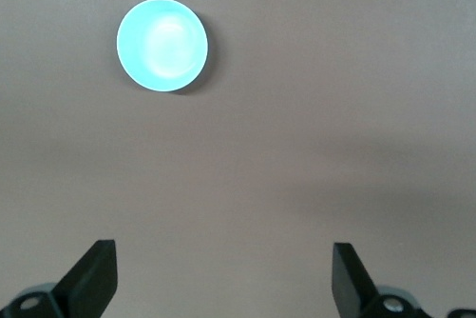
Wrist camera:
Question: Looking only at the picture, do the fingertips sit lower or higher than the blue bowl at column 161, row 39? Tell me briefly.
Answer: In the picture, the fingertips appear lower than the blue bowl at column 161, row 39.

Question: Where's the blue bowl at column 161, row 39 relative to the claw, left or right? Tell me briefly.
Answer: It's left for the blue bowl at column 161, row 39.

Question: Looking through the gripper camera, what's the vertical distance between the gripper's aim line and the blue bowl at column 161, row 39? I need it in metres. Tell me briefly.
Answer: Go 0.126 m up.

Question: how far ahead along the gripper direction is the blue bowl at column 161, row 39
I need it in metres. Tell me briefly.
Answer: 0.369 m in the pointing direction.

